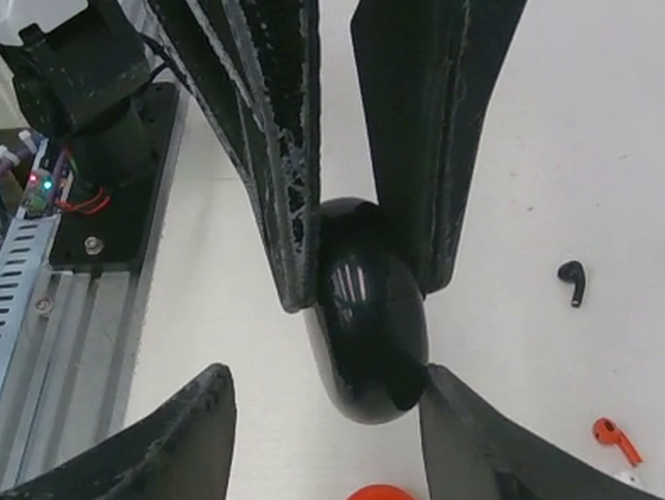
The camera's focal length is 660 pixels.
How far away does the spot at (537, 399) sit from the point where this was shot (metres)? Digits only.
0.389

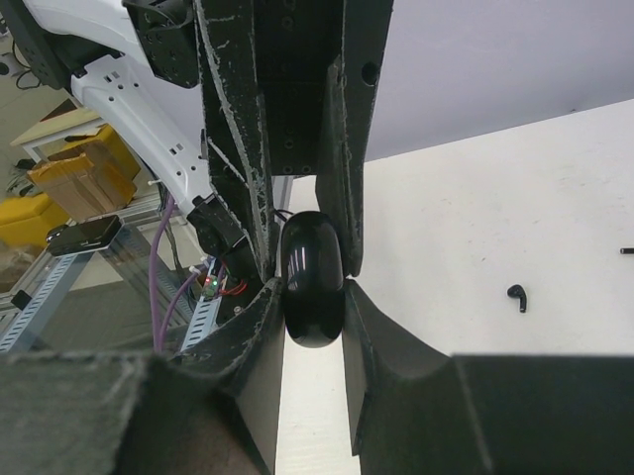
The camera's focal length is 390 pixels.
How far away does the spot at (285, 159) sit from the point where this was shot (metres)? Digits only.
0.198

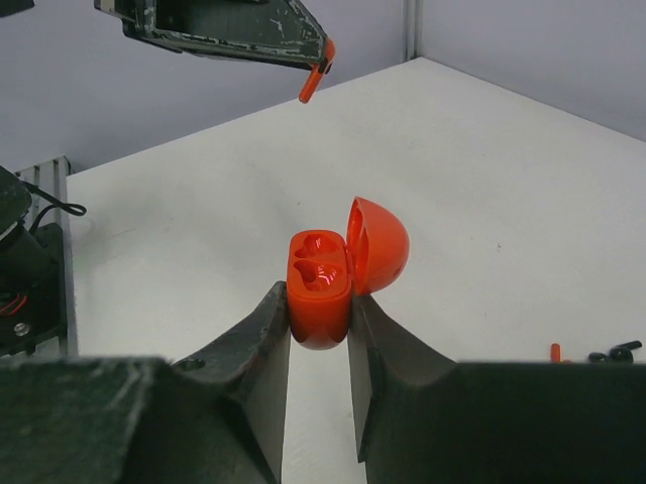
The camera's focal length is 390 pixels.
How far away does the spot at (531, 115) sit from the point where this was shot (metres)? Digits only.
0.584

